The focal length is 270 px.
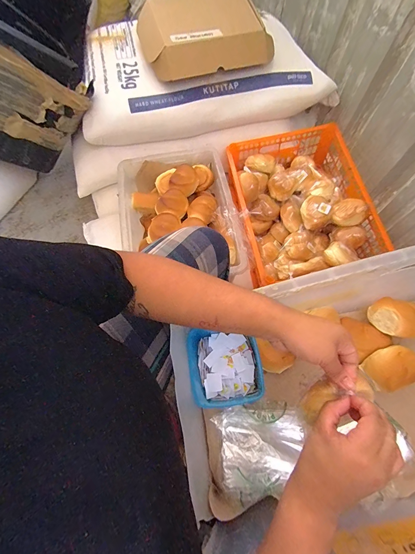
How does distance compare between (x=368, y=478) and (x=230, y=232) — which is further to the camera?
(x=230, y=232)

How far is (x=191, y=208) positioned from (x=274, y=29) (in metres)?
0.58

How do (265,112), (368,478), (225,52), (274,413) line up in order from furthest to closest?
(265,112), (225,52), (274,413), (368,478)

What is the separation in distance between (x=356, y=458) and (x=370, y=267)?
0.21m

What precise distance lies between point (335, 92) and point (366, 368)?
0.78m

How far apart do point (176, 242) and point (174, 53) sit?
551 mm

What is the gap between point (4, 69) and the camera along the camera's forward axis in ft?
1.83

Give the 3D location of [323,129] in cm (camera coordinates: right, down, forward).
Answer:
(33.0, -42.2, 76.5)

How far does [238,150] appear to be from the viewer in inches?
30.27

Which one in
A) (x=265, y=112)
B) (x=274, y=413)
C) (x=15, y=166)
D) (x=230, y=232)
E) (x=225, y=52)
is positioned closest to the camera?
(x=274, y=413)

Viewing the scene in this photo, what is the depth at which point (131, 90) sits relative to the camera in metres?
0.72

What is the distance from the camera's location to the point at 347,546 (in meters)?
0.32

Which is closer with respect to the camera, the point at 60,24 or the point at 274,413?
the point at 274,413

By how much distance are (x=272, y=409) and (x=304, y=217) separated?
0.47 m

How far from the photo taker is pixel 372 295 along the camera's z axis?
45.4cm

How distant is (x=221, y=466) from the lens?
1.426ft

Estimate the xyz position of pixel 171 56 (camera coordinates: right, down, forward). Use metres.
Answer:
(-0.090, -0.551, 0.670)

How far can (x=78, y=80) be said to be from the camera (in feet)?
2.40

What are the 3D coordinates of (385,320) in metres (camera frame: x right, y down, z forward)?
(0.295, 0.072, 0.443)

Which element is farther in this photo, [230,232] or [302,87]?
[302,87]

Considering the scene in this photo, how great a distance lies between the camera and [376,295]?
45.7 cm

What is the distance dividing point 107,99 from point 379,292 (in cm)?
77.7

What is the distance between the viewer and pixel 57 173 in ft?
3.46
